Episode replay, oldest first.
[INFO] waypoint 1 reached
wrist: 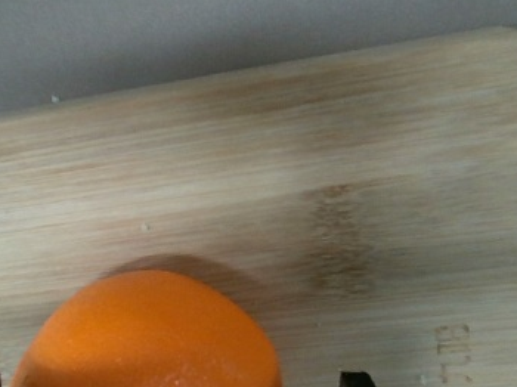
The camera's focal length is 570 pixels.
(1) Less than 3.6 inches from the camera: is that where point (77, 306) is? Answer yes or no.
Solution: No.
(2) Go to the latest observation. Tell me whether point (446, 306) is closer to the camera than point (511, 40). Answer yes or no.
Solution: No.
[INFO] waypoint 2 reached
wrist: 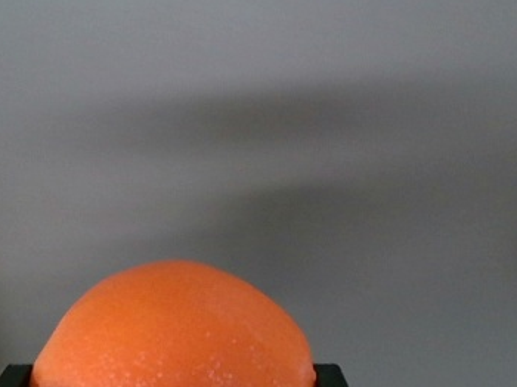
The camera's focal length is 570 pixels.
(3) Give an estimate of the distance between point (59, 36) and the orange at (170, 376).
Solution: About 9.1 inches, straight-line.
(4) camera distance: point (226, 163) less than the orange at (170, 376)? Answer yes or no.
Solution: No.
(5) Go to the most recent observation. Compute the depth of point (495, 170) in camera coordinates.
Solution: The depth is 13.4 inches.
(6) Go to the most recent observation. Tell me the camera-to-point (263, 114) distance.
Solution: Close to 12.6 inches.
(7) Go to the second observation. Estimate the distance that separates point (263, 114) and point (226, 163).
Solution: Roughly 1.4 inches.
